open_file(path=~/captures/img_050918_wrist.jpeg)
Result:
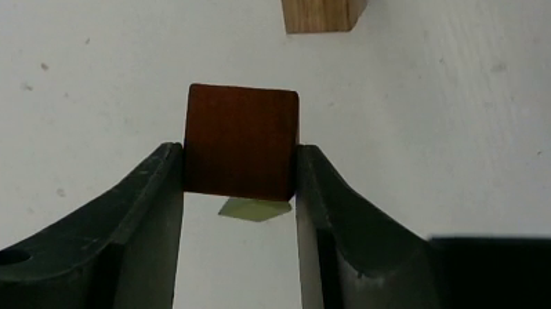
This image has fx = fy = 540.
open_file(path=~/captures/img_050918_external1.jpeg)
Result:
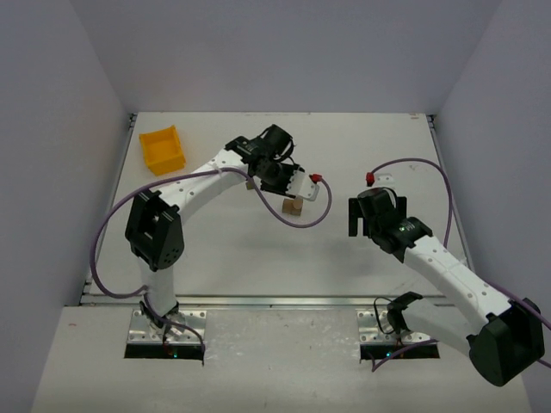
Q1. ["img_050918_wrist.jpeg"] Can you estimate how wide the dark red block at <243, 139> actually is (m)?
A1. I'd say 0.029 meters.

